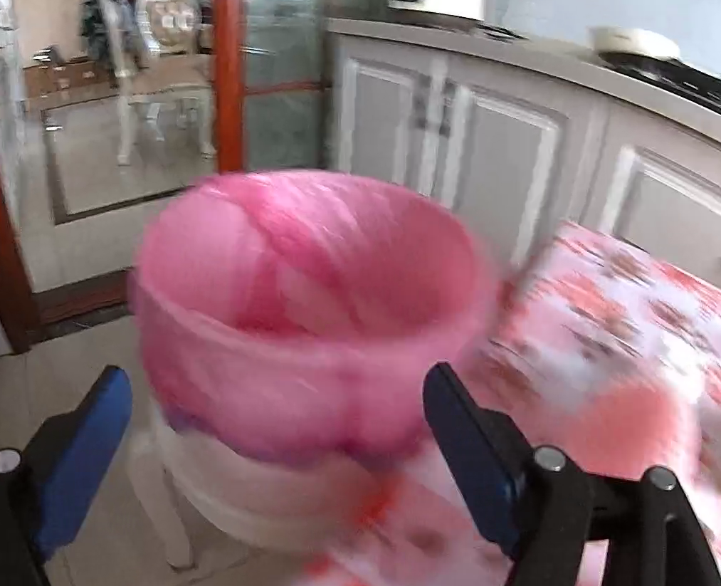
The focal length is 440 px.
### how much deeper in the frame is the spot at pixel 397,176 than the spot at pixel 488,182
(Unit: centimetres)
21.6 cm

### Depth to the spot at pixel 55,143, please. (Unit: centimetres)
243.0 cm

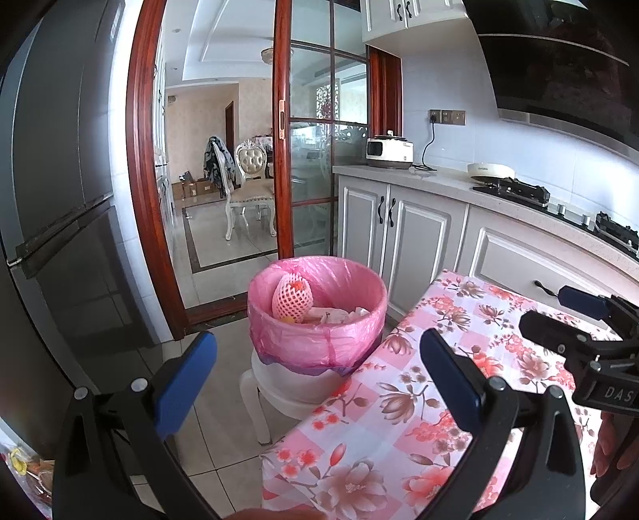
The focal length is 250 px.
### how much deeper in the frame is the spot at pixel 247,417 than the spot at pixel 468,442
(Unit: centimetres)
60.5 cm

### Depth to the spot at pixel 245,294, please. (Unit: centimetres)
163.0 cm

